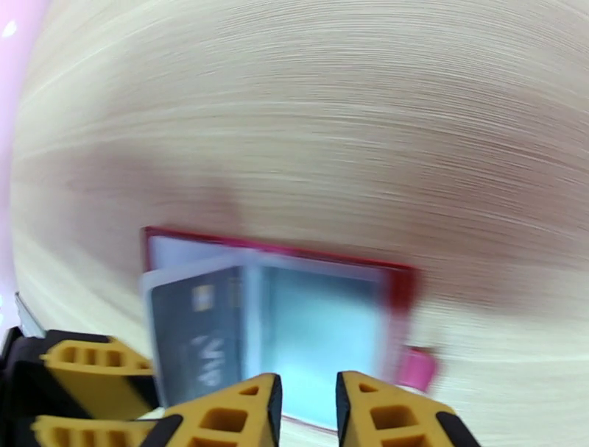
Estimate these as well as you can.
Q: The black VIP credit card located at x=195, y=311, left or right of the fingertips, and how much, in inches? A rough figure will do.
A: 2 in to the left.
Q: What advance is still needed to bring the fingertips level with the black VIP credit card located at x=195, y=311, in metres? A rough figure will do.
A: Approx. 0.04 m.
